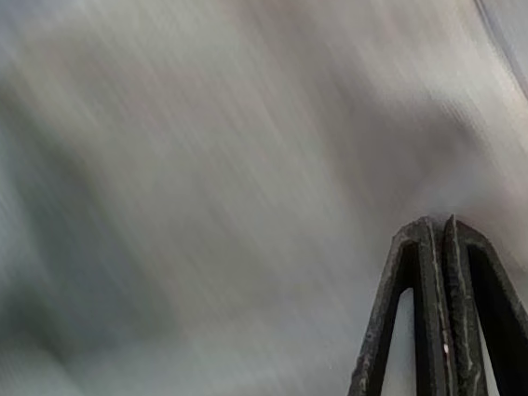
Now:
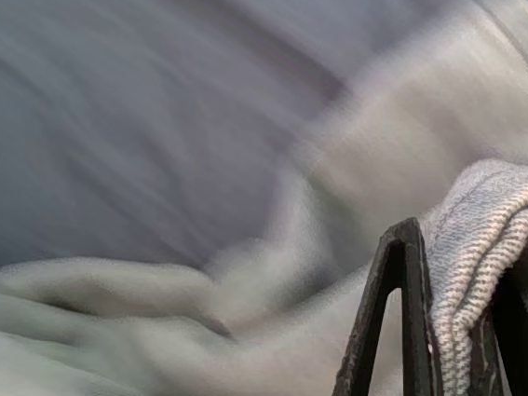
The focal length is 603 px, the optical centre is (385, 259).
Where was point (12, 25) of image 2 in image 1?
out of view
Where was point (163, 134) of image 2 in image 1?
out of view
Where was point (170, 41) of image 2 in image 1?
out of view
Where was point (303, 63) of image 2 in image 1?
out of view
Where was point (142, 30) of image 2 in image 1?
out of view
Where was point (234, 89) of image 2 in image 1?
out of view
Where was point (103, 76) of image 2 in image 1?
out of view
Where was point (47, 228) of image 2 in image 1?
out of view
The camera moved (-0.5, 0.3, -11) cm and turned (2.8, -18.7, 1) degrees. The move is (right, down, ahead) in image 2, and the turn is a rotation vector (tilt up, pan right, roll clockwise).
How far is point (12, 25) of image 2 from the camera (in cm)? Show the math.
In image 1: out of view, so can't triangulate
Estimated depth ~ 34.8 cm
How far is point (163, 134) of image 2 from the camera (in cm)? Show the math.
In image 1: out of view, so can't triangulate
Estimated depth ~ 31.1 cm
